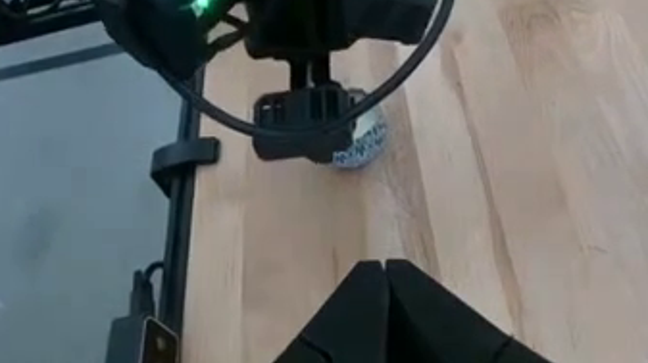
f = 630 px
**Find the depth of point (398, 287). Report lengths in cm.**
9.1 cm

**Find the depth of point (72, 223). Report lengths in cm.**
165.9 cm

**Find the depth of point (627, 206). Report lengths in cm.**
41.5 cm

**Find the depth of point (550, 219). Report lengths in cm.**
42.2 cm

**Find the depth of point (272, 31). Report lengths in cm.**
34.7 cm

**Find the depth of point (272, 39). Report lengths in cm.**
35.1 cm

